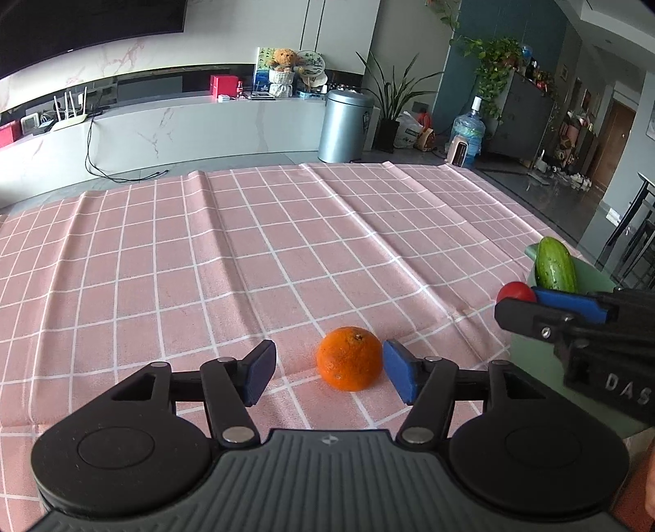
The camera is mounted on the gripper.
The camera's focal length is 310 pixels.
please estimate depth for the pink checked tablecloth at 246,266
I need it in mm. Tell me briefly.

The pink checked tablecloth at 246,266 appears at a camera distance of 275 millimeters.

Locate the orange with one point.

349,358

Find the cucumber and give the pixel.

555,265

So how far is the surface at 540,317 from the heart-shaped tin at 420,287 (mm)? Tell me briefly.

No heart-shaped tin in view, so I can't say.

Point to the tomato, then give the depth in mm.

514,291, 151 millimeters

